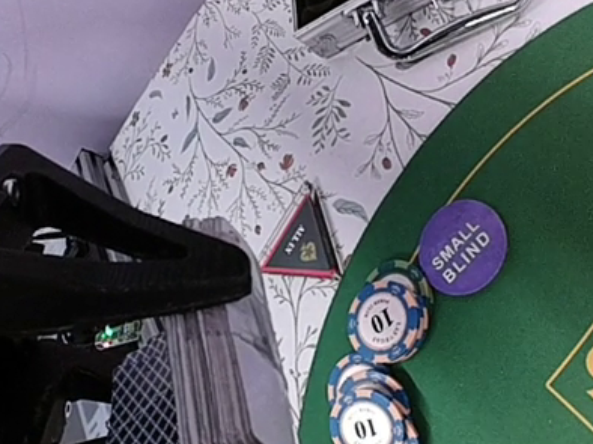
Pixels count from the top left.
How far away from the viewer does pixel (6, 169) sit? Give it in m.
0.117 m

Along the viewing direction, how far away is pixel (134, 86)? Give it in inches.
23.2 in

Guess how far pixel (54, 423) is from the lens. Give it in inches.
5.6 in

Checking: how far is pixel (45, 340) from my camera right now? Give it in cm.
15.9 cm

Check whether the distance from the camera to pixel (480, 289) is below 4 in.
Nope

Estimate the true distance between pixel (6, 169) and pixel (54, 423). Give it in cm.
8.1 cm

